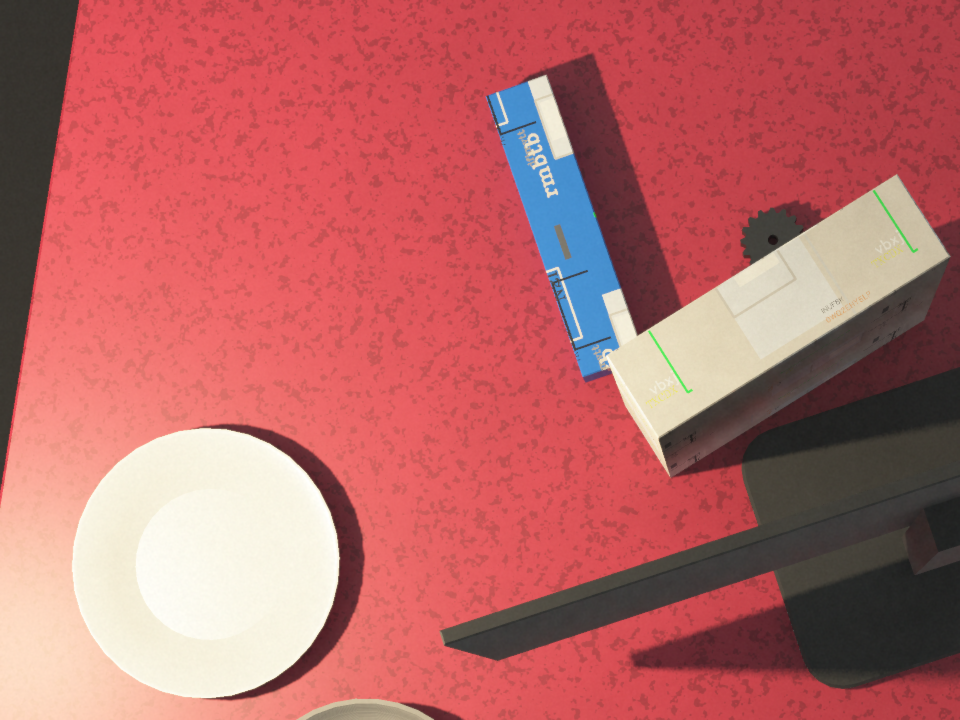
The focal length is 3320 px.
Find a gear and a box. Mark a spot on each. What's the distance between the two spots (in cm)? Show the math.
Gear: at (767, 231), depth ~ 210.1 cm
Box: at (563, 223), depth ~ 209.2 cm
Offset in the image plane ~ 13.0 cm
Depth offset = 210.1 - 209.2 = 0.9 cm
Total distance = sqrt(offset in the image plane**2 + depth offset**2) = sqrt(13.0**2 + 0.9**2) = 13.0 cm
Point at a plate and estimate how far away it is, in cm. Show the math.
Location: (205, 563)
Edges: (86, 622), (325, 503)
Apparent span = sqrt((325 - 86)**2 + (622 - 503)**2) = 267 px
True span ~ 17.0 cm
Depth = focal length * true span / apparent span = 3320 * 17.0 / 267 = 211.4 cm
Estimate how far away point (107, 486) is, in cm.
211.1
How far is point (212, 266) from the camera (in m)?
2.144
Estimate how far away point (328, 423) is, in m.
2.126
